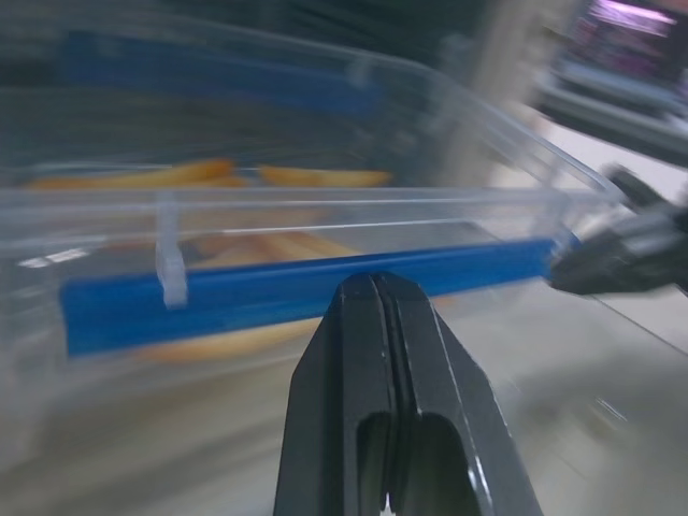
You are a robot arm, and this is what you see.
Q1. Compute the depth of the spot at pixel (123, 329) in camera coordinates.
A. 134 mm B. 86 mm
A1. B

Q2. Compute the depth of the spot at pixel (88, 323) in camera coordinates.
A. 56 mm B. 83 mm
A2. B

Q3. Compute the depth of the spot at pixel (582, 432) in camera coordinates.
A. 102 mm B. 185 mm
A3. B

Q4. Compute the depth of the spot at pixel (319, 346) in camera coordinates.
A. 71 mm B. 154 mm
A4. A

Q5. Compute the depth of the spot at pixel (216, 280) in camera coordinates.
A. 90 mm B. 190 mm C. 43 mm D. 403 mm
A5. A

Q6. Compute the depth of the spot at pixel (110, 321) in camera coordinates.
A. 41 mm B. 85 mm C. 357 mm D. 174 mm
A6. B

